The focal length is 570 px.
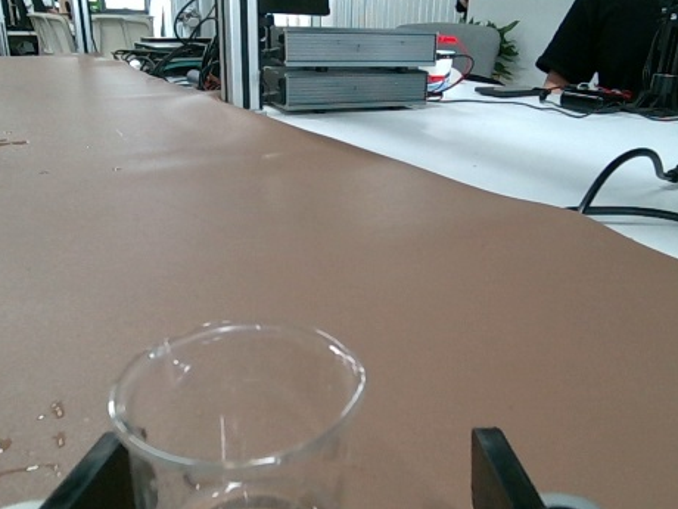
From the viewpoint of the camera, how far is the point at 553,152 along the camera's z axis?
648 mm

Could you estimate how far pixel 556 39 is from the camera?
1144 mm

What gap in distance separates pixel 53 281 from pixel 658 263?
13.10 inches

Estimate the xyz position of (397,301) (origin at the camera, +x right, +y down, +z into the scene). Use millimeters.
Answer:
(28, 23, 281)

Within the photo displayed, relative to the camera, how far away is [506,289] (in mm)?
293

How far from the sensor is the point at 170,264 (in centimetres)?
31.4

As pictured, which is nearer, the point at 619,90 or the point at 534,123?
the point at 534,123

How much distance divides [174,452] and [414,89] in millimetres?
820

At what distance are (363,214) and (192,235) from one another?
0.117 m

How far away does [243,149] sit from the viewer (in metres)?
0.565

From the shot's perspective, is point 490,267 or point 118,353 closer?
point 118,353

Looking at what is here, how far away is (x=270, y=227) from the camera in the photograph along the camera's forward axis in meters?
0.370

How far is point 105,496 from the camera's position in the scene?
0.132 metres

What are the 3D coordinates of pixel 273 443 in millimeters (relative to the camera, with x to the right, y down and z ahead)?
(-21, 60, 183)

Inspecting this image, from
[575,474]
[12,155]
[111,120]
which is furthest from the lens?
[111,120]

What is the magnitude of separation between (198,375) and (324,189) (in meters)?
0.273

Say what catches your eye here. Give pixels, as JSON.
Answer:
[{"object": "glass beaker", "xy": [240, 452]}]

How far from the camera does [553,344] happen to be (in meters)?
0.246
